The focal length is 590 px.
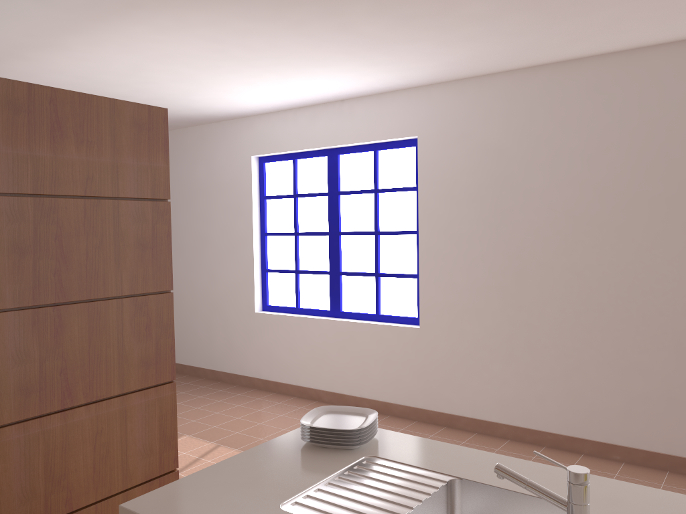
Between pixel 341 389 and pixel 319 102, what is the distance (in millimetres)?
2366

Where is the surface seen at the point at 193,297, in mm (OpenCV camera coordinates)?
(-1506, 408, 5976)

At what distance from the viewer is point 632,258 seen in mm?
3579

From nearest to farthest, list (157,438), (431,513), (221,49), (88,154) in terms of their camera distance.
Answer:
(431,513)
(88,154)
(157,438)
(221,49)

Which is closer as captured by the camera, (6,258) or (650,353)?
(6,258)

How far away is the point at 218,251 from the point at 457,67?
9.65 ft

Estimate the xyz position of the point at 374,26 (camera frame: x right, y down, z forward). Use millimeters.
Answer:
(163, -1183, 3045)

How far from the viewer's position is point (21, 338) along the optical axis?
82.5 inches

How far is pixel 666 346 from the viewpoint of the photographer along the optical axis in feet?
11.5

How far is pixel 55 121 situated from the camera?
86.0 inches

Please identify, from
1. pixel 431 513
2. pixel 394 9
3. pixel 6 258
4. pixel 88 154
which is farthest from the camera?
pixel 394 9

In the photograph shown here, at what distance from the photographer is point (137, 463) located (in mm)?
2488

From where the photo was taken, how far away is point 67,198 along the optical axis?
2.23 metres

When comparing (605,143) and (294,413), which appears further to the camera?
(294,413)

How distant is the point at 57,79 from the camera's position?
13.1 feet

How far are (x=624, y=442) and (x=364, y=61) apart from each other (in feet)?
9.32

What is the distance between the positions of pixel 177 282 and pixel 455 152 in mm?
3284

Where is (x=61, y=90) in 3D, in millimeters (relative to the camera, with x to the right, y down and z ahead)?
(-1044, -617, 2202)

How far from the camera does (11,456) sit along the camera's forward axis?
207 centimetres

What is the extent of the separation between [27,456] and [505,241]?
120 inches

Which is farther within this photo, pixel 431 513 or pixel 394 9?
pixel 394 9

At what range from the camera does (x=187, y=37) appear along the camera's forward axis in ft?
10.4

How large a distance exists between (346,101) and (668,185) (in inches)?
95.3
